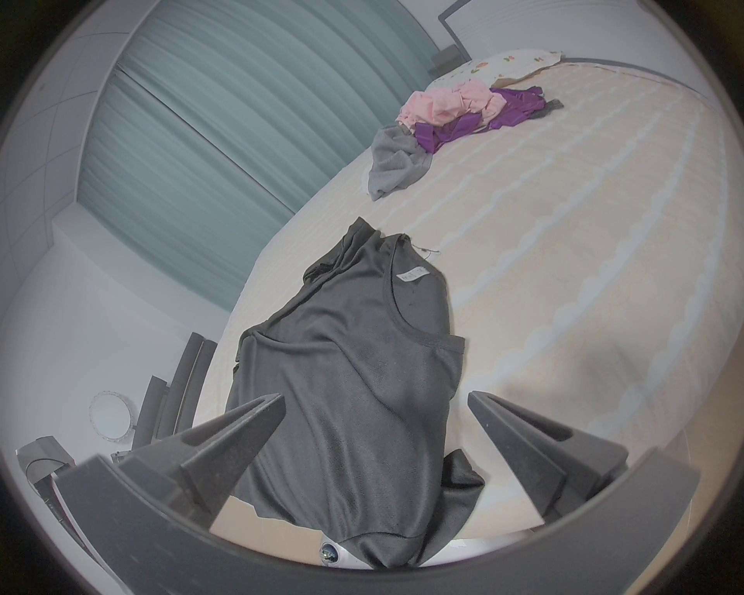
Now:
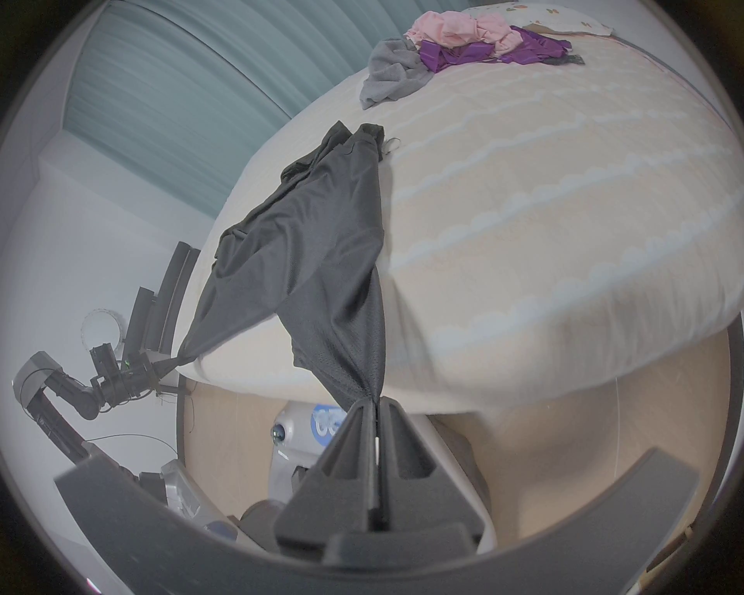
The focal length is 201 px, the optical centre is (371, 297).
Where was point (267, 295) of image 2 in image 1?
[314, 424]
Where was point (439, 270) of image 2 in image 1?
[537, 384]
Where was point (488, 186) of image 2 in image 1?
[554, 275]
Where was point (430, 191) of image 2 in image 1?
[493, 291]
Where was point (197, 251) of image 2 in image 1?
[211, 344]
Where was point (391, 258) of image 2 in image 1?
[476, 377]
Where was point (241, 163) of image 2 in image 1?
[251, 256]
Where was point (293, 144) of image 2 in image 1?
[304, 239]
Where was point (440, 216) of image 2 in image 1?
[516, 319]
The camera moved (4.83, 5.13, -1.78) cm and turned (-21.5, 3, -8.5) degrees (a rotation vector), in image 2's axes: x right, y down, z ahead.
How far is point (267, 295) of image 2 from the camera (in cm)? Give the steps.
In image 1: (314, 424)
Lens distortion: too large to triangulate
Depth by eye ≈ 24.7 cm
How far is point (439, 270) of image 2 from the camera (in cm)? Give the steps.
In image 1: (537, 384)
Lens distortion: too large to triangulate
Depth by eye ≈ 14.7 cm
